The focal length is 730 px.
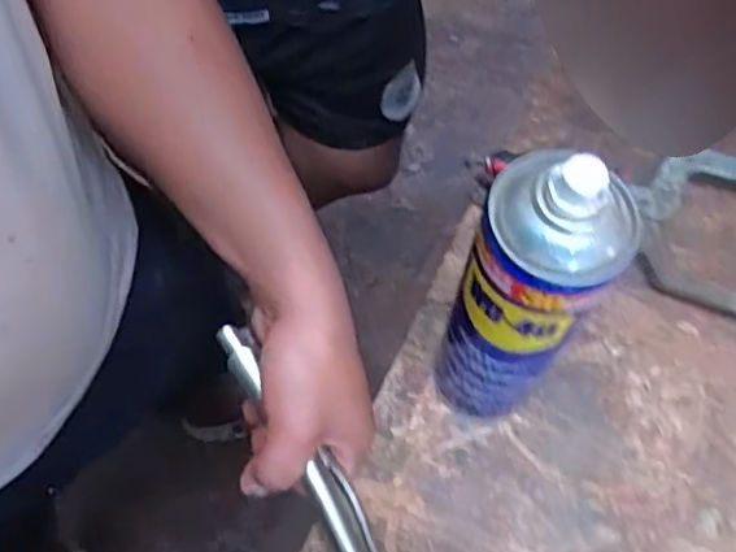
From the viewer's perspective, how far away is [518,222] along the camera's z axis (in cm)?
29.4

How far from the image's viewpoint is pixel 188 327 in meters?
0.61

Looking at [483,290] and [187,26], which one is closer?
[483,290]

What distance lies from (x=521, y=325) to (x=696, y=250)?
0.26 metres

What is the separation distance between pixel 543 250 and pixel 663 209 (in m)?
0.27

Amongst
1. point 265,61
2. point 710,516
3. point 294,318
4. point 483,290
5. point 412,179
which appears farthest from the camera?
point 412,179

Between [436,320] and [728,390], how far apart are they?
19.5 cm

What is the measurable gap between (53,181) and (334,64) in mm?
505

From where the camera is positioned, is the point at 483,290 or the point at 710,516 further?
the point at 710,516

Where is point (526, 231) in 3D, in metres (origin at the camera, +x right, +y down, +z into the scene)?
(0.064, -0.018, 0.294)

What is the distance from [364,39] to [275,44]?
97 millimetres

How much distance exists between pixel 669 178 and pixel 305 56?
41.6 cm

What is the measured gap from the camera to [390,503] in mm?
440

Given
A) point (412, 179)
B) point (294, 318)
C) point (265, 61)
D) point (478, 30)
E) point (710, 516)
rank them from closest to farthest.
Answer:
point (294, 318) → point (710, 516) → point (265, 61) → point (412, 179) → point (478, 30)

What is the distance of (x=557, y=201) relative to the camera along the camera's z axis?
0.28 meters

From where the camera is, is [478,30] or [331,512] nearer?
[331,512]

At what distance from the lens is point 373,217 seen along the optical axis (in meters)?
1.54

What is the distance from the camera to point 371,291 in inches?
54.13

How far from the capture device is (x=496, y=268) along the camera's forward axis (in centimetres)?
30.5

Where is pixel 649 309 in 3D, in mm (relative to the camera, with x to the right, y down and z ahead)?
(191, 23, 495)

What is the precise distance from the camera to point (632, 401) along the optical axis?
1.541 feet

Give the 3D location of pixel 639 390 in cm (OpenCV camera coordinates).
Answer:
(17.6, 7.4, 47.3)

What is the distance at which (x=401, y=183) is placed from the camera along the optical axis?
4.994 feet
